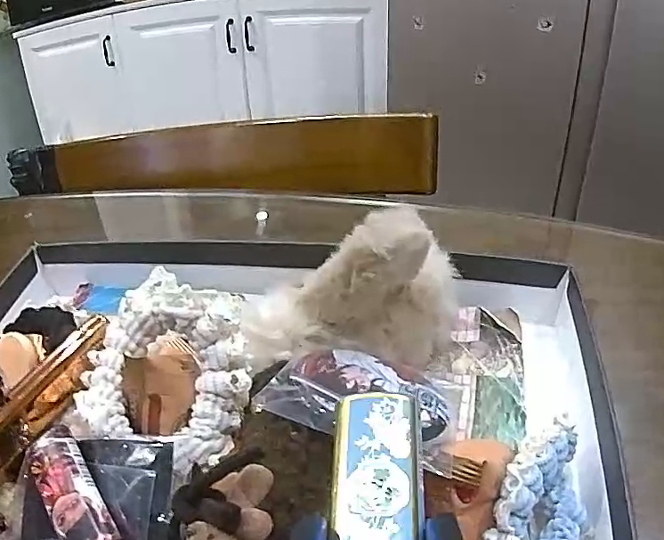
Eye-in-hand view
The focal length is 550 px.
Check which of point (85, 61) and point (391, 299) is farther from the camera.
point (85, 61)
What's farther from the viewpoint: point (341, 335) or point (0, 331)?
point (0, 331)
Need the farther of point (625, 49) and point (77, 366) from the camera.
point (625, 49)
